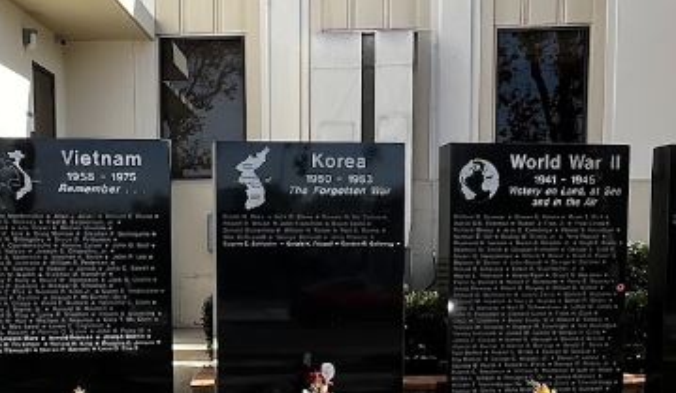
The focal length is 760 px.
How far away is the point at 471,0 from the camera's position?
9.80 meters

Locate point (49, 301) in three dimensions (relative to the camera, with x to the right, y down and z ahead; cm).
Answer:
(-191, 70, 486)

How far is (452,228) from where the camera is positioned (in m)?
5.27

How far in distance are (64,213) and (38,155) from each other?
1.35 ft

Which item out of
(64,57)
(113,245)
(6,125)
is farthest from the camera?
(64,57)

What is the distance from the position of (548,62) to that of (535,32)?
423mm

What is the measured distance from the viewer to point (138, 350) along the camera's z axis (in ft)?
16.5

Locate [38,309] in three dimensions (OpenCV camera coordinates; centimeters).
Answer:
(-199, 75, 486)

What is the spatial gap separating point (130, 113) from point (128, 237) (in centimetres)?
579

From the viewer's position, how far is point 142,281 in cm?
497

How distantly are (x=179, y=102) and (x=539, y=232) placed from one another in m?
6.22

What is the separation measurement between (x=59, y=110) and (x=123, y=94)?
3.02ft

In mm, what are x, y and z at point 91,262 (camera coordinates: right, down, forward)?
(-1635, 437, 4891)

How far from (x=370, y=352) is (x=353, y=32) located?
5358 mm

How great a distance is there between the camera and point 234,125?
10154 millimetres

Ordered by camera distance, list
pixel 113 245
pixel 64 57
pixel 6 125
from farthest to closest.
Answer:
pixel 64 57 → pixel 6 125 → pixel 113 245

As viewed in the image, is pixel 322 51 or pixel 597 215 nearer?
pixel 597 215

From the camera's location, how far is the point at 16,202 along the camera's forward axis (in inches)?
189

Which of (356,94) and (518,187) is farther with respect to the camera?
(356,94)

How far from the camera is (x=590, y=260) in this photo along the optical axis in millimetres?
5434

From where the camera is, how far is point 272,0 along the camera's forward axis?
9.87 meters

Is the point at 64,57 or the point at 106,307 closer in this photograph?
the point at 106,307

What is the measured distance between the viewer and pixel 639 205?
30.6 ft
